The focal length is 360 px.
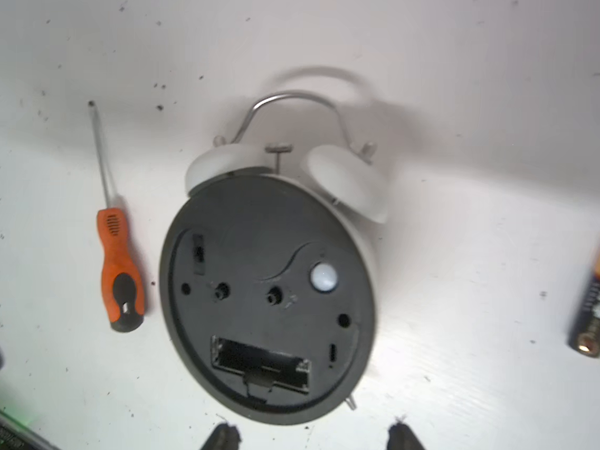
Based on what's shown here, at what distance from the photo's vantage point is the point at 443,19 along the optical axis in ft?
0.572

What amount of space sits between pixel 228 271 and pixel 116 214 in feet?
0.406

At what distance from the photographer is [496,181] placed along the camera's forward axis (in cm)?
17.3

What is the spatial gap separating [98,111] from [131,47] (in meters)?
0.050

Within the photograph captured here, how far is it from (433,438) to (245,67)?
0.758ft

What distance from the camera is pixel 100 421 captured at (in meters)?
0.305

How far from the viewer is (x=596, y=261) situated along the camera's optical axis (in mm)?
162

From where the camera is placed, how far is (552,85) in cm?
16.1

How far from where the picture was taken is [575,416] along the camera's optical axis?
171 mm

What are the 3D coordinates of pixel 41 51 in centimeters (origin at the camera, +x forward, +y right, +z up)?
(27.6, -19.4, 12.1)

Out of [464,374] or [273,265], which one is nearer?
[273,265]

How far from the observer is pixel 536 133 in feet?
0.542

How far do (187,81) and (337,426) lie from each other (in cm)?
22.7

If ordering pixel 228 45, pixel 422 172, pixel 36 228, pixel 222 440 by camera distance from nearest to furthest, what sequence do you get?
pixel 222 440
pixel 422 172
pixel 228 45
pixel 36 228

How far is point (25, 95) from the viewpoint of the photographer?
28.9 cm

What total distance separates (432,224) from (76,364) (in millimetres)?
313

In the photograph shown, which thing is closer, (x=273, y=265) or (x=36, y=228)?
(x=273, y=265)

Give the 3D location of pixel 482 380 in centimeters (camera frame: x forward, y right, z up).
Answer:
(18.6, 9.8, -7.8)

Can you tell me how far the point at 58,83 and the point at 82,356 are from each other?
0.680 ft

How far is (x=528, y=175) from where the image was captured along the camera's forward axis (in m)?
0.168

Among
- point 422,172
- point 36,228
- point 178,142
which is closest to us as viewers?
point 422,172

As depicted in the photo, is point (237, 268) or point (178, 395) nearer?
point (237, 268)

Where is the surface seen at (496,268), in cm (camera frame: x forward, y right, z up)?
(17.7, 10.0, -2.1)
